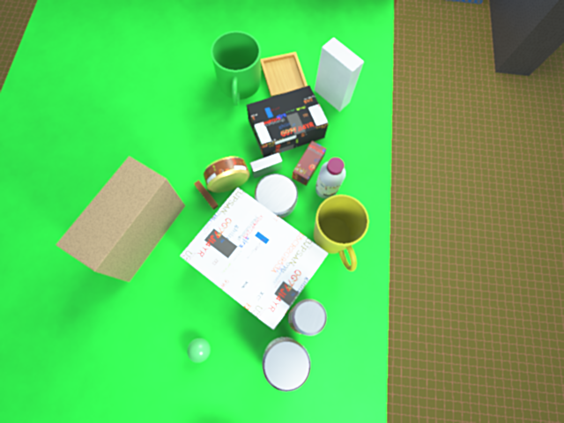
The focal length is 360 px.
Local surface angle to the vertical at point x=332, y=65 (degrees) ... 0
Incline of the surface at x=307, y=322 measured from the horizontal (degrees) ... 0
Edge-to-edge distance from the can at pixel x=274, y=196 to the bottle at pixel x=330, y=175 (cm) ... 4.1
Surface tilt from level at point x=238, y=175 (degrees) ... 88
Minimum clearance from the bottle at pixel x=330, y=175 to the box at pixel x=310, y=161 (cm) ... 1.4
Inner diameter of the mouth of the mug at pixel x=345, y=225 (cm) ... 8.4
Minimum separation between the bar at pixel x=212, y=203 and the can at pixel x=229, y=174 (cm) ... 1.1
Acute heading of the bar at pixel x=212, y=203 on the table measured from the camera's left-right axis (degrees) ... 52
